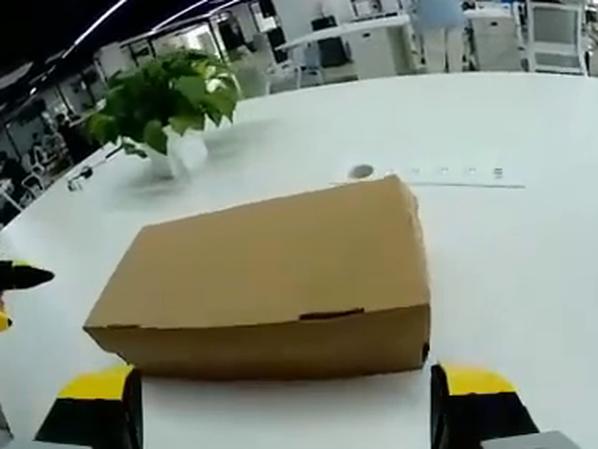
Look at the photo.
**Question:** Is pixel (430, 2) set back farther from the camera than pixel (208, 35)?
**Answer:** no

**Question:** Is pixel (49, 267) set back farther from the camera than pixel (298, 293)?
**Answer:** yes

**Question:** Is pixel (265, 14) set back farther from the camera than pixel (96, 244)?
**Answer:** yes

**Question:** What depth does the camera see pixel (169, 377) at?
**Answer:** ~29.4 centimetres

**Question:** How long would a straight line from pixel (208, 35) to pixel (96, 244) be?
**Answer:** ~625.2 centimetres

